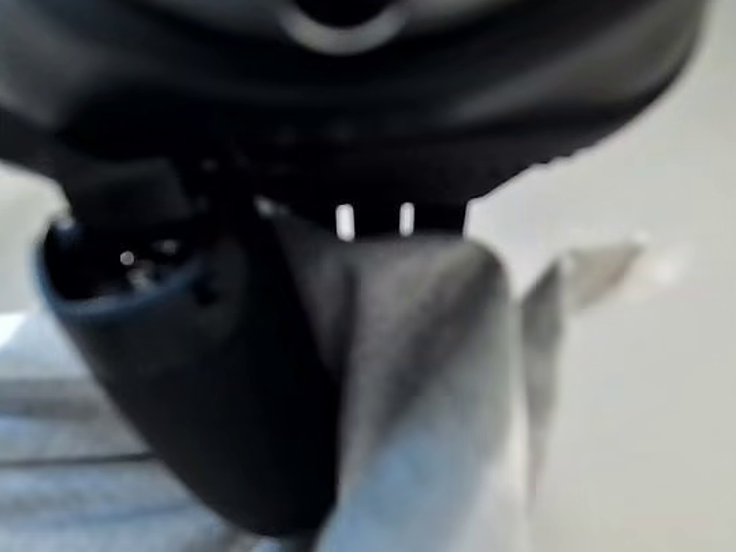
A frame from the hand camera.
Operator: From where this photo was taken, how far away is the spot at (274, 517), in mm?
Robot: about 88 mm
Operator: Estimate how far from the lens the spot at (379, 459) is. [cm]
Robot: about 7.5 cm
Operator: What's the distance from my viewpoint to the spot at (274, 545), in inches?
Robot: about 3.7 in
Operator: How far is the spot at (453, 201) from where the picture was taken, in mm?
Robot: about 80 mm
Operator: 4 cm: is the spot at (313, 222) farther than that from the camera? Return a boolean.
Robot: true
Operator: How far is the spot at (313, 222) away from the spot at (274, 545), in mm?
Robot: about 76 mm
